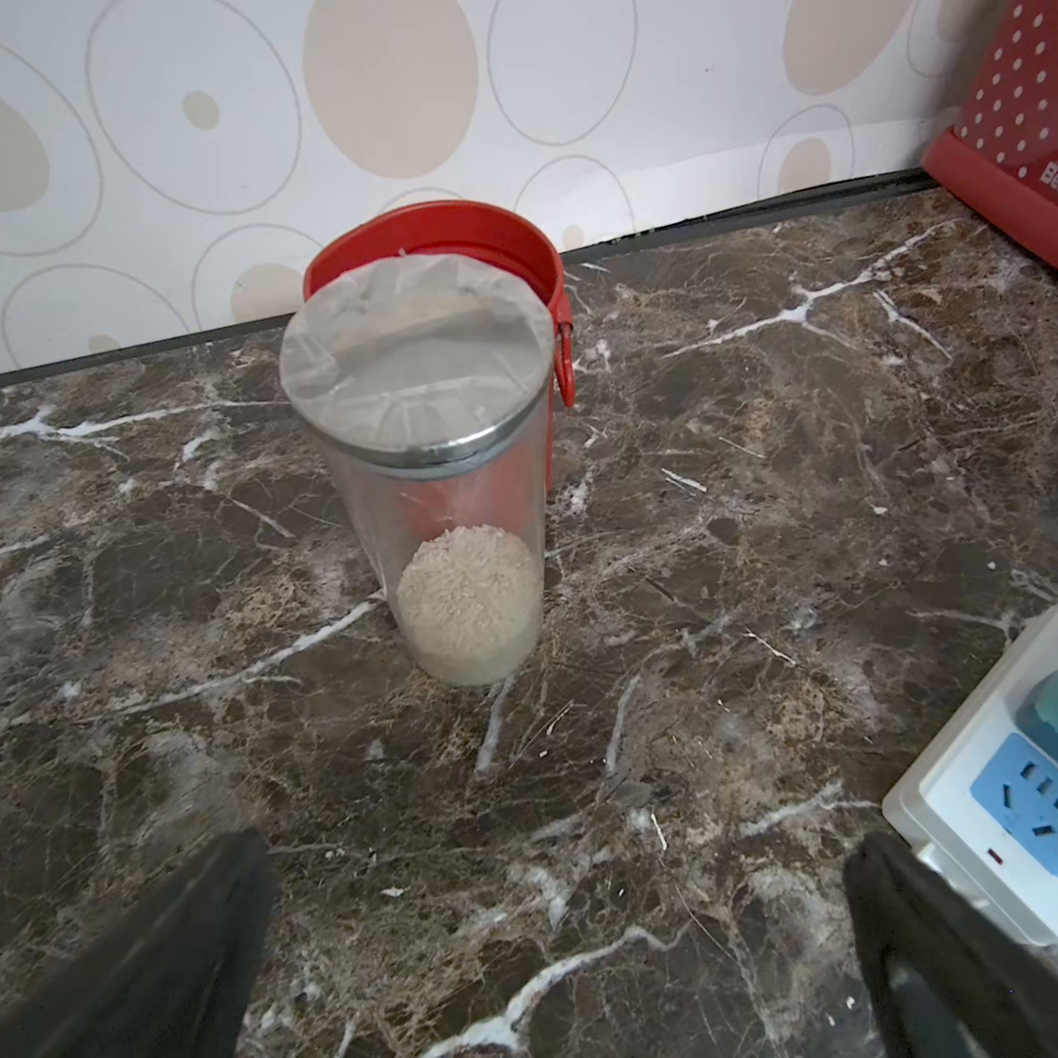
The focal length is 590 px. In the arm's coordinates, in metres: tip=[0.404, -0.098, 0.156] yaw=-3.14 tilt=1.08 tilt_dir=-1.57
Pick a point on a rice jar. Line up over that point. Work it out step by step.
Rice jar: at (446, 512)
Spot straight below the gripper: (549, 925)
Offset right in the image ≈ -0.029 m
Offset up in the image ≈ 0.081 m
Image right, in the arm's axes = (cos(yaw), sin(yaw)) = (cos(-3.14), sin(-3.14)) = (-1.000, -0.002)
Image up, in the arm's axes = (-sin(yaw), cos(yaw)) = (0.002, -1.000)
Move = offset right × image right + offset up × image up = -0.029 × (-1.000, -0.002) + 0.081 × (0.002, -1.000) = (0.029, -0.081) m
New position = tip + move = (0.404, -0.098) + (0.029, -0.081) = (0.433, -0.179) m
Distance to move = √(0.029² + (-0.081)²) = 0.086 m
Lined up already (within 0.02 m)? 0.086 ≥ 0.02, so no
